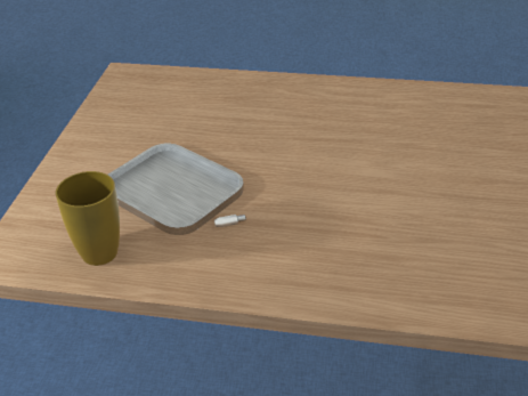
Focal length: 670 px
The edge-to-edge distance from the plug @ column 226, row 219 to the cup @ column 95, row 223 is 13.7cm.
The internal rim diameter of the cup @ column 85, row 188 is 7.2cm.
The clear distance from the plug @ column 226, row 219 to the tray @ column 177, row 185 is 1.3cm.
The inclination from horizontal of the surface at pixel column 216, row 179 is 1°.
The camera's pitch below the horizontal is 38°.
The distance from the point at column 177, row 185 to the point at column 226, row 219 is 12.7cm.
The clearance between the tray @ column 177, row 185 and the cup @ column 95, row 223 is 5.9cm.
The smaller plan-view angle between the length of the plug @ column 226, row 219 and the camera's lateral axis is 16°.
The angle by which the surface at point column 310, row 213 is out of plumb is 90°.
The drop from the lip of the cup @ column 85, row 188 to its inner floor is 11.1cm.
